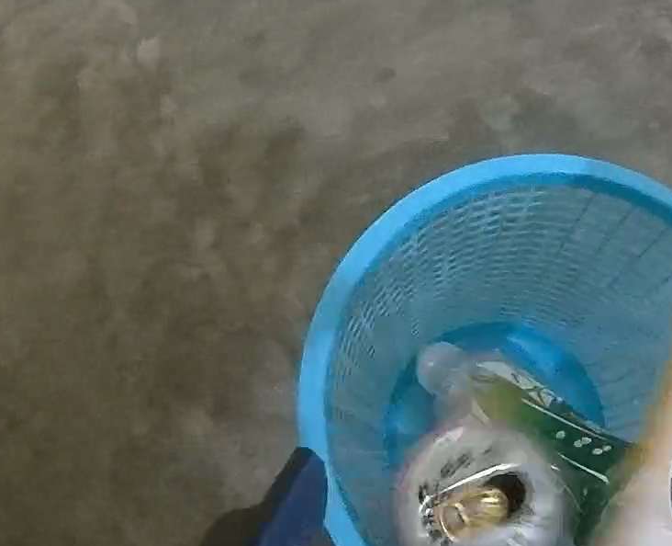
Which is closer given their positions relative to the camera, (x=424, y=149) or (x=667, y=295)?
(x=667, y=295)

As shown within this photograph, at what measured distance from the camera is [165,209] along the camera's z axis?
0.50 m

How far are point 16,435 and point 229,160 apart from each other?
1.043ft

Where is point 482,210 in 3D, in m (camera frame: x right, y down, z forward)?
(0.074, -0.032, 0.281)

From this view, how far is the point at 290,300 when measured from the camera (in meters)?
0.47

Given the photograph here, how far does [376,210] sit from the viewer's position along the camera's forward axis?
0.49 meters

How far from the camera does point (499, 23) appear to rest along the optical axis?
0.56 m

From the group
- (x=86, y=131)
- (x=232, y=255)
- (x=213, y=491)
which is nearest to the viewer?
(x=213, y=491)

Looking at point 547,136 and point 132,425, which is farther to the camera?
point 547,136

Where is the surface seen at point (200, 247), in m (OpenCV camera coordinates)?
(-0.119, -0.023, 0.486)

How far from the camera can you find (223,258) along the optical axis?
0.48m

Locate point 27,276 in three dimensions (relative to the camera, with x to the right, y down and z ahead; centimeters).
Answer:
(-30.5, -0.3, 49.2)

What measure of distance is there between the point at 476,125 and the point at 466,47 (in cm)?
10.1

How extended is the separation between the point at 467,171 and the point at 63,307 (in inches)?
15.37

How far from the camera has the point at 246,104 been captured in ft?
1.75

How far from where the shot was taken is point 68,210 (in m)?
0.51

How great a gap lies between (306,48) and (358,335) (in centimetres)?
38.2

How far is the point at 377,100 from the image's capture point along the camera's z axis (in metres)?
0.53

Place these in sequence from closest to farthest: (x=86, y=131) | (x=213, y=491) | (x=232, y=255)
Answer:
(x=213, y=491), (x=232, y=255), (x=86, y=131)

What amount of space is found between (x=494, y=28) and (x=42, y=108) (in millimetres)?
503

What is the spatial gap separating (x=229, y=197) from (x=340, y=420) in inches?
11.44

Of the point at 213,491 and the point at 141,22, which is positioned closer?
the point at 213,491

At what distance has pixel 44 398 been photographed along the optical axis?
1.487 ft
